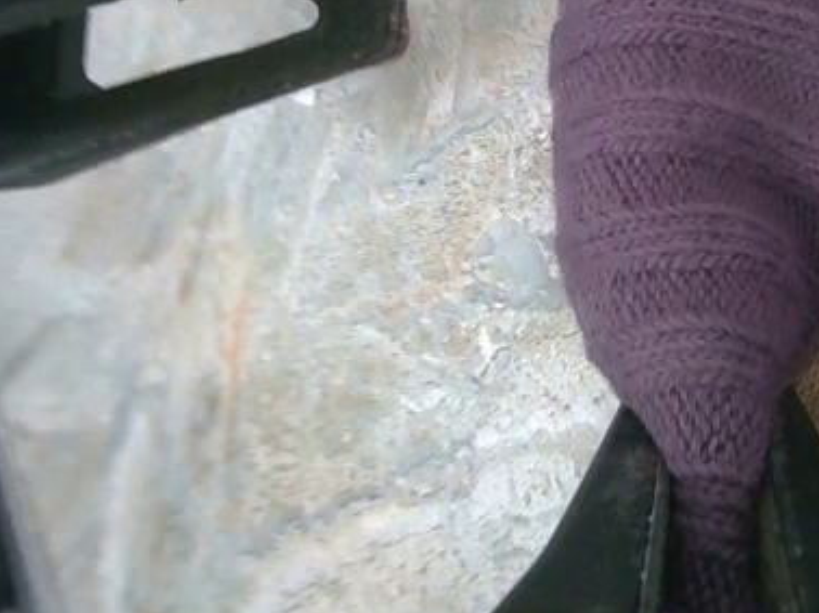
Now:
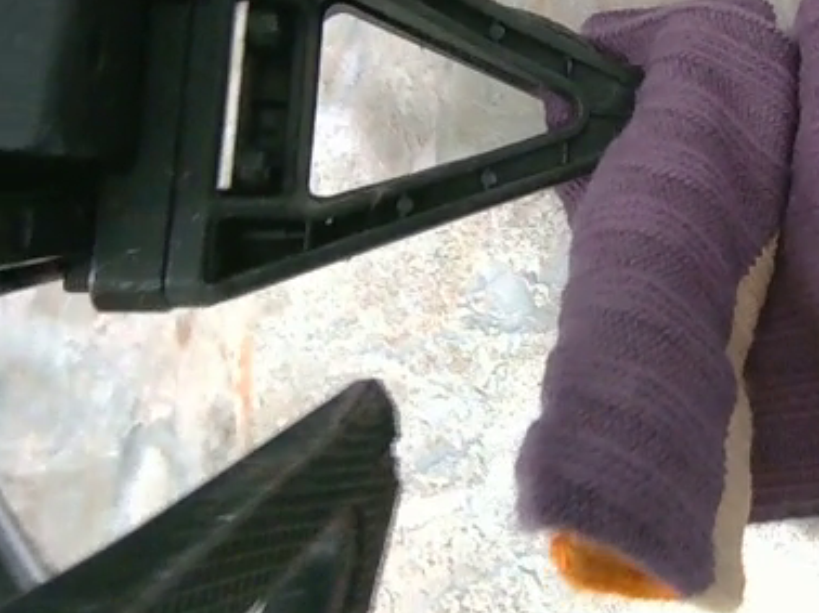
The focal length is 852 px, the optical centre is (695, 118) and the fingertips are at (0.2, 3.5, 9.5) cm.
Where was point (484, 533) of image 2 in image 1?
[465, 563]
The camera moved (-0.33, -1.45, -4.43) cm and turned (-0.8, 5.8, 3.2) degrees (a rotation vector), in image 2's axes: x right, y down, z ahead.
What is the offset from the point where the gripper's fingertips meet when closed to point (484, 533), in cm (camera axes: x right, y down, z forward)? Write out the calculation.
Match in image 1: (465, 563)
Lens distortion: small
Without the rotation = (465, 563) rotated by (0.8, -5.8, -3.2) degrees = (398, 577)
Shift in x = 398 - 484 = -86 px
Pixels from centre = 398 - 695 = -297 px
Depth = (focal length * move right - pixels from centre * move ahead) / shift = (852 * (-0.33) - (-297) * (-4.43)) / (-86) = (-281.16 - 1315.71) / (-86) = -1596.87 / (-86) = 18.6 cm
Right of the camera ≈ -4.7 cm
Down from the camera ≈ 9.2 cm
From the fingertips = (right, down, depth) - fingertips = (-4.7, 9.2, 18.6) - (0.2, 3.5, 9.5) = (-4.9, 5.7, 9.1) cm
Would the fingertips close on that exact spot? no
